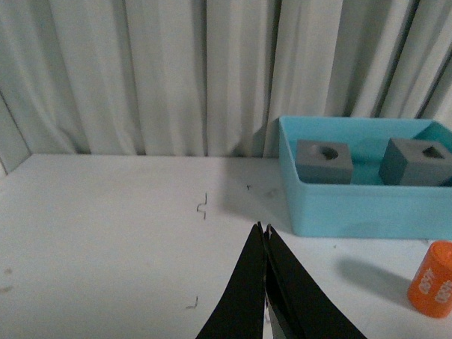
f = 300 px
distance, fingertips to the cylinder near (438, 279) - 33 cm
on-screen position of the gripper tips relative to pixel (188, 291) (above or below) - above
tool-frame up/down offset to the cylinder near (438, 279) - 20 cm down
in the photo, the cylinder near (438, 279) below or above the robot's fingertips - below
